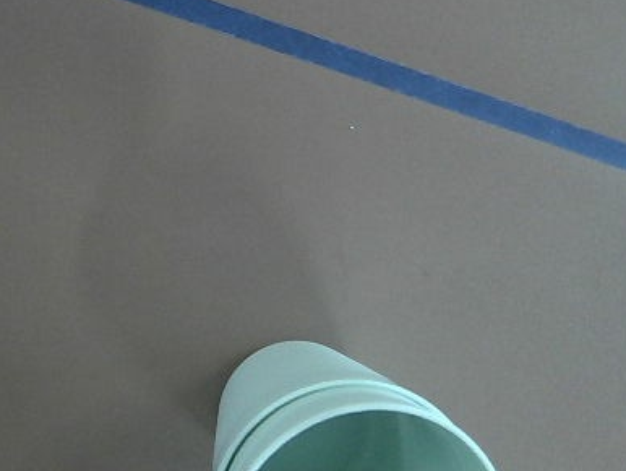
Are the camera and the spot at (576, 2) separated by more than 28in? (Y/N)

N

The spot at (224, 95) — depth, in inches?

around 10.7in

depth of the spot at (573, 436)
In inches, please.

around 12.5in

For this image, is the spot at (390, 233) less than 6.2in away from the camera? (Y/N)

N

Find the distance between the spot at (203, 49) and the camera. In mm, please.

around 268mm

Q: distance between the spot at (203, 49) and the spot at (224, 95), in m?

around 0.018m

